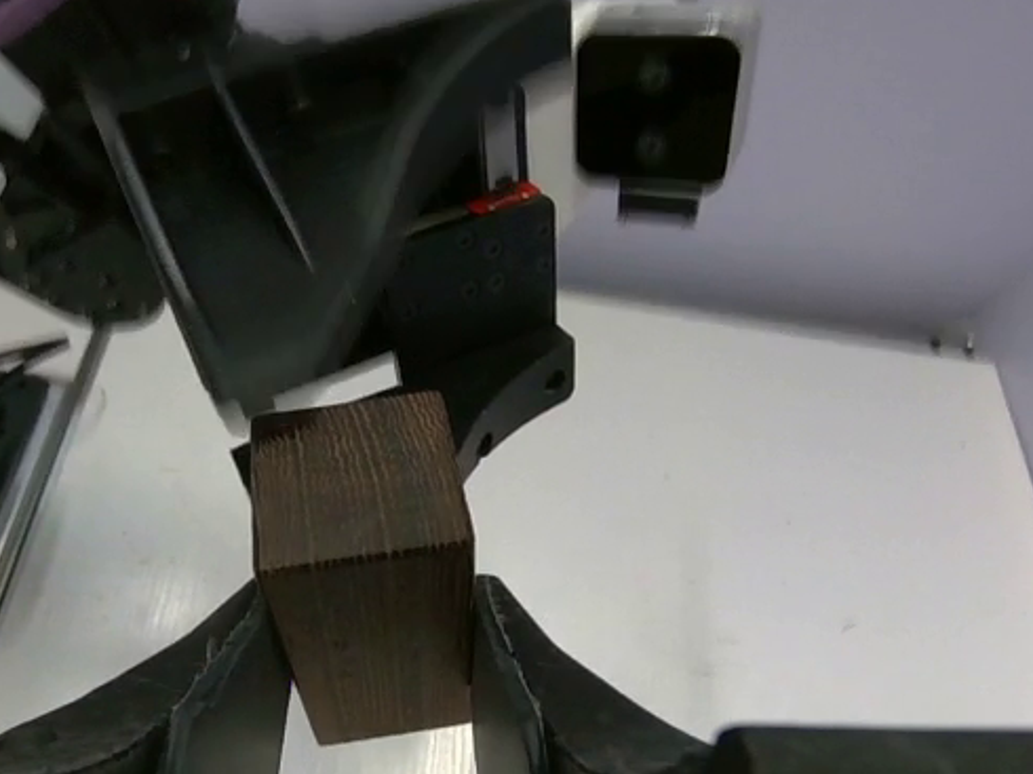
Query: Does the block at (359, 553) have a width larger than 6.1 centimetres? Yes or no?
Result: no
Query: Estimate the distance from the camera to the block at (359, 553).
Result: About 11.0 centimetres.
